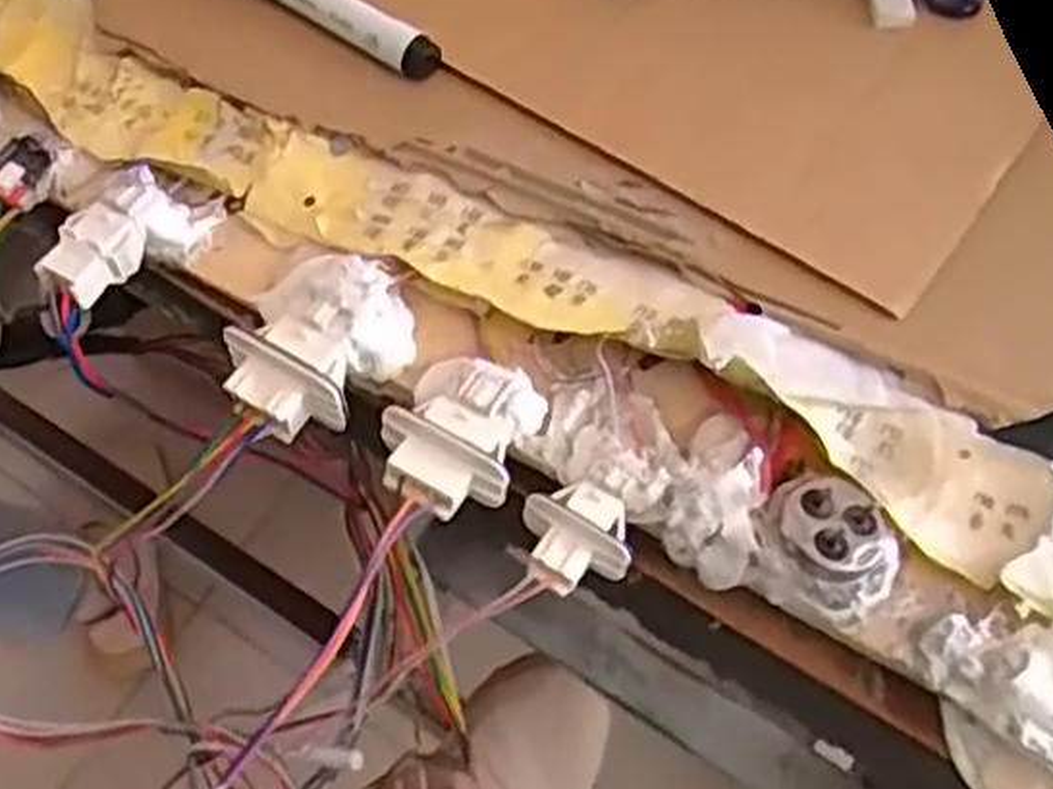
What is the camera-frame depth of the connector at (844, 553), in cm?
29.9
